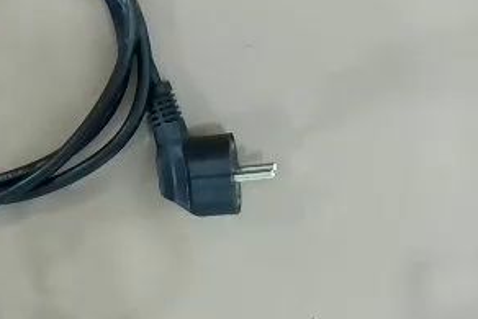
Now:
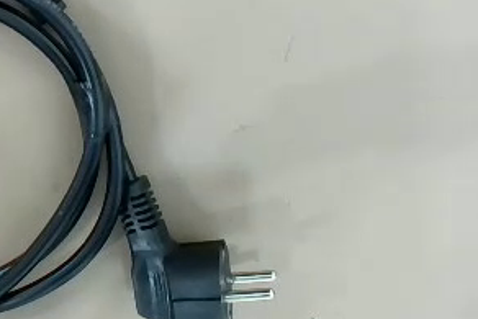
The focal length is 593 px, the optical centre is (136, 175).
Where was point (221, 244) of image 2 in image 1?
[230, 137]
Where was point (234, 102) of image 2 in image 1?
[240, 25]
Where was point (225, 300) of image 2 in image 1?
[234, 179]
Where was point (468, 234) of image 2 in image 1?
[446, 153]
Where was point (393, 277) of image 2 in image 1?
[380, 186]
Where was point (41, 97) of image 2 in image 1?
[84, 16]
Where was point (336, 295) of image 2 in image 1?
[330, 198]
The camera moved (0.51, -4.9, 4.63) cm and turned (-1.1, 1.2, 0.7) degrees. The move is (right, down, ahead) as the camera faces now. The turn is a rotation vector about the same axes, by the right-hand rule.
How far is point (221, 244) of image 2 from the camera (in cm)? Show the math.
In image 1: (230, 137)
Lens distortion: small
Without the rotation = (230, 137) rotated by (1.1, -1.2, -0.7) degrees = (217, 125)
Shift in y = 125 - 244 = -119 px
Pixels from centre = 125 - 175 = -50 px
Depth = (focal length × move down - pixels from centre × move ahead) / shift = (593 × (-4.9) - (-50) × 4.63) / (-119) = (-2905.7 - (-231.5)) / (-119) = -2674.2 / (-119) = 22.5 cm
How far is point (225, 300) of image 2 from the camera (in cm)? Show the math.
In image 1: (234, 179)
Lens distortion: small
Without the rotation = (234, 179) rotated by (1.1, -1.2, -0.7) degrees = (221, 167)
Shift in y = 167 - 300 = -133 px
Pixels from centre = 167 - 175 = -8 px
Depth = (focal length × move down - pixels from centre × move ahead) / shift = (593 × (-4.9) - (-8) × 4.63) / (-133) = (-2905.7 - (-37.04)) / (-133) = -2868.66 / (-133) = 21.6 cm
